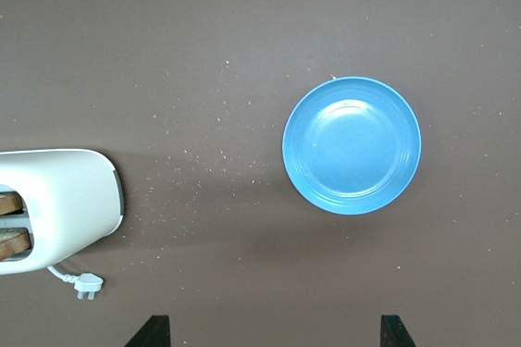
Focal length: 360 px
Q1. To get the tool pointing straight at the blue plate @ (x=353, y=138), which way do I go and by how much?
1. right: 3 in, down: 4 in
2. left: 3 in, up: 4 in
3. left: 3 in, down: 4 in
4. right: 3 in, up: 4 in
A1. 4. right: 3 in, up: 4 in

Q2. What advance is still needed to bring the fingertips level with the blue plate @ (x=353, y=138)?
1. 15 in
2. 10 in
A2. 1. 15 in

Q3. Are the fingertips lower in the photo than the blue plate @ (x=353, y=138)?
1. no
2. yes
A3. 2. yes

